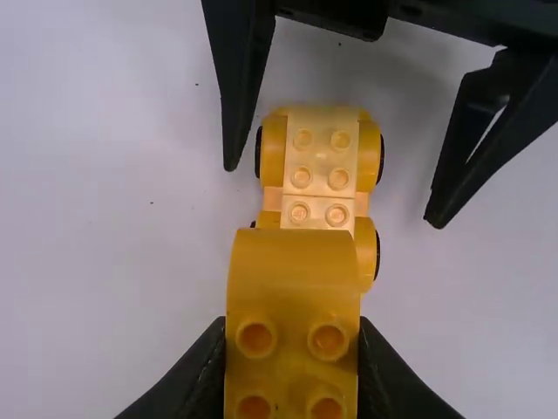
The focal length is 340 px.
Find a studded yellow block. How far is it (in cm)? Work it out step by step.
Pixel: (293, 294)
Edge pixels: (226, 323), (358, 325)
Apparent size = √((358 - 226)² + (325 - 323)²) = 132 px
Actual size ≈ 3.2 cm
Depth = focal length · actual size / apparent size = 340 · 3.2 / 132 = 8.2 cm
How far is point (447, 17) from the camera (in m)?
0.116
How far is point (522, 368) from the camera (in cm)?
17.8
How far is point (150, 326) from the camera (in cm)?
18.0
